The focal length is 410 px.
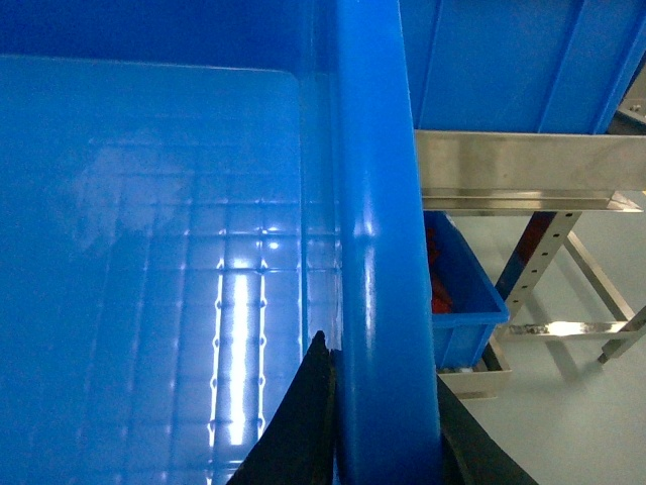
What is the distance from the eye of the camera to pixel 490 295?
0.862 m

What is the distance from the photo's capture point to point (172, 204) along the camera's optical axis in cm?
24.6

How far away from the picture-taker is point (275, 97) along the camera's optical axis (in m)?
0.277

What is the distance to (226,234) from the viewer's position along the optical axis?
24.4 centimetres

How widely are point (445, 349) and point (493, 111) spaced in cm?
57.1

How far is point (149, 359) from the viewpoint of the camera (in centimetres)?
21.7

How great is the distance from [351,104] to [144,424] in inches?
7.77

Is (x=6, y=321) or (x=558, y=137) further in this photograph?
(x=558, y=137)

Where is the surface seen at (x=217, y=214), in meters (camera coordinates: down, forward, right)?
(-0.022, 0.247, -0.069)

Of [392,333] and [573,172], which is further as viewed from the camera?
[573,172]

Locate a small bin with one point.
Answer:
(458, 303)

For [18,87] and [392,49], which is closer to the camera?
[392,49]

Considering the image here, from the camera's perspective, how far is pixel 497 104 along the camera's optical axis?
0.454 meters

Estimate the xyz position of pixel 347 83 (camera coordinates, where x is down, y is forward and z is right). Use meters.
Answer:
(-0.036, 0.087, 0.004)

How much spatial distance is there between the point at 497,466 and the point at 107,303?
22.1cm

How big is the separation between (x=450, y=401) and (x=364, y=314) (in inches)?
0.88

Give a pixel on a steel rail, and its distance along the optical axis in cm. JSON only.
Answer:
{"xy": [524, 167], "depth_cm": 49.5}

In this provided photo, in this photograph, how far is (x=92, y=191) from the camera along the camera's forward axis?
24.2 cm

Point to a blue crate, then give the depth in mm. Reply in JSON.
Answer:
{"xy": [506, 60], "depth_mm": 424}

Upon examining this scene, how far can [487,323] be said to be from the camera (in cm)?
81.3
